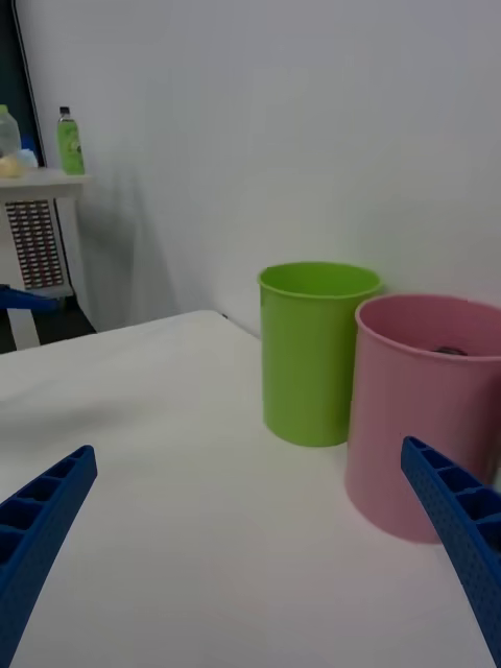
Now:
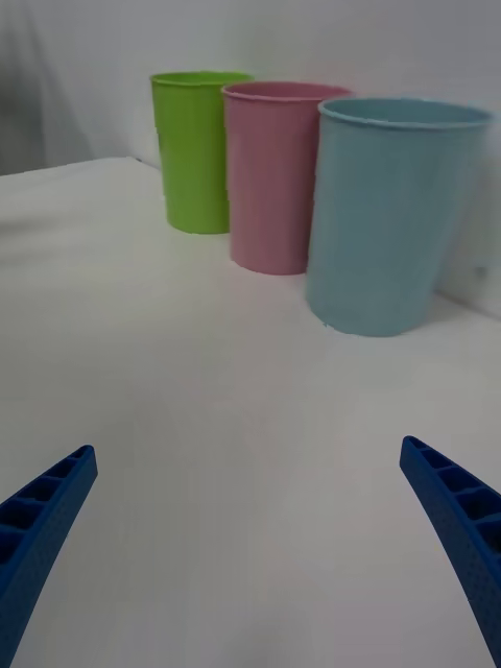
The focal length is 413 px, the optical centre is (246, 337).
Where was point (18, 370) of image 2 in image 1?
out of view
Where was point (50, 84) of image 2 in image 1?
[146, 232]
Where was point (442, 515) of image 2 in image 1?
on the gripper
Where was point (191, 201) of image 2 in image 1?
[297, 412]
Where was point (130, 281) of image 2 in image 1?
[223, 537]
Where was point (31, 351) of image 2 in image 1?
out of view
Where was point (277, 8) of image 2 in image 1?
[411, 210]
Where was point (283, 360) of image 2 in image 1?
out of view
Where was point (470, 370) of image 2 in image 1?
out of view
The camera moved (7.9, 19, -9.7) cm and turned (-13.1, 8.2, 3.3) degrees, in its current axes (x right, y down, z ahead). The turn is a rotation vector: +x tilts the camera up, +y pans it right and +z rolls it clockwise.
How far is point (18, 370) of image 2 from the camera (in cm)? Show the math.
Match in image 1: out of view, so can't triangulate
Estimated depth ≈ 41.6 cm
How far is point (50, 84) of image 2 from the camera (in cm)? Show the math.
Match in image 1: (146, 232)
Lens distortion: too large to triangulate
Estimated depth ≈ 132.2 cm
